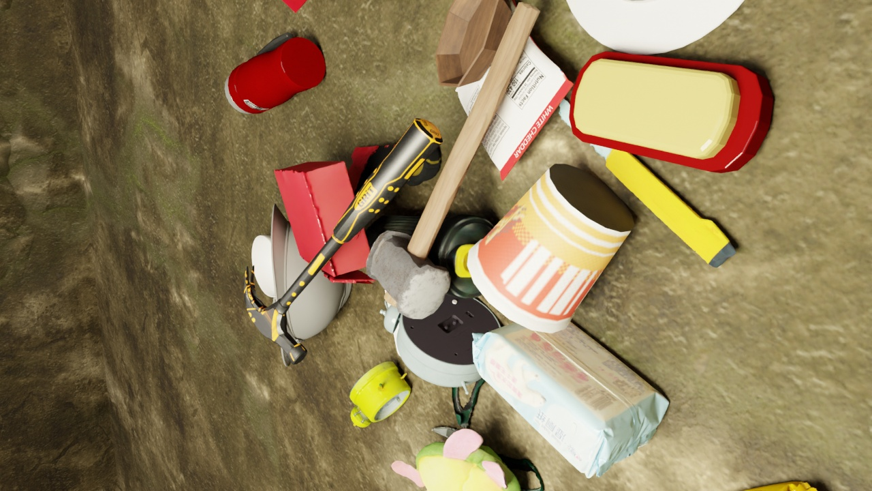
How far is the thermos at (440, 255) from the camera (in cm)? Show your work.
Edge pixels: (369, 227), (493, 226)
Real span parallel to the image plane: about 15.2 cm
Span in the image = sqrt((493 - 369)^2 + (227 - 226)^2) = 124 px
Focal length: about 630 px
Distance = focal length * real span / span in the image = 630 * 15.2 / 124 = 77.2 cm
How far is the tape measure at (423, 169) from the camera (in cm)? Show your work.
Edge pixels: (441, 146), (409, 185)
Real span parallel to the image plane: about 6.5 cm
Span in the image = sqrt((441 - 409)^2 + (185 - 146)^2) = 50 px
Distance = focal length * real span / span in the image = 630 * 6.5 / 50 = 81.9 cm
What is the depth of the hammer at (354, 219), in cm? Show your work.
Edge pixels: (418, 117), (262, 334)
Real span parallel to the image plane: about 28.9 cm
Span in the image = sqrt((418 - 262)^2 + (334 - 117)^2) = 267 px
Distance = focal length * real span / span in the image = 630 * 28.9 / 267 = 68.2 cm
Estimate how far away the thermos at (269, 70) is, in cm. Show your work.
Edge pixels: (227, 99), (322, 52)
Real span parallel to the image plane: about 17.0 cm
Span in the image = sqrt((322 - 227)^2 + (99 - 52)^2) = 106 px
Distance = focal length * real span / span in the image = 630 * 17.0 / 106 = 101.0 cm
